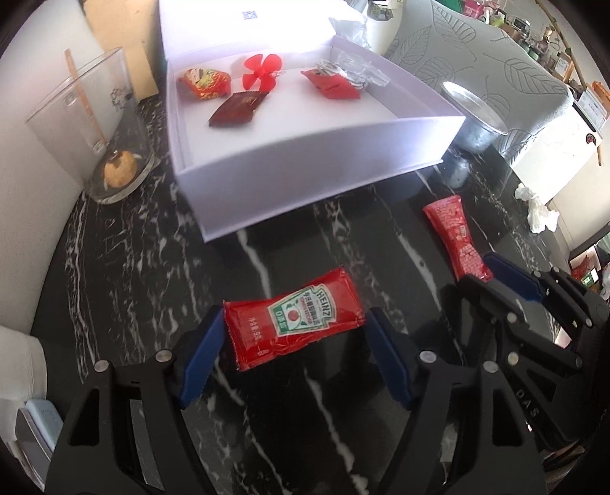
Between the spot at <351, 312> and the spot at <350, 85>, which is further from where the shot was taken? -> The spot at <350, 85>.
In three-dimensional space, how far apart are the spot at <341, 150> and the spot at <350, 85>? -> It comes to 0.129 m.
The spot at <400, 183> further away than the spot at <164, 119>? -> No
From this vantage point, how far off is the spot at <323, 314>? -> I'd say 0.116 m.
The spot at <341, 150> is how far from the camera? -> That's 0.124 m.
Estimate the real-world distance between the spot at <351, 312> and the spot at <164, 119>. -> That's roughly 0.264 m.
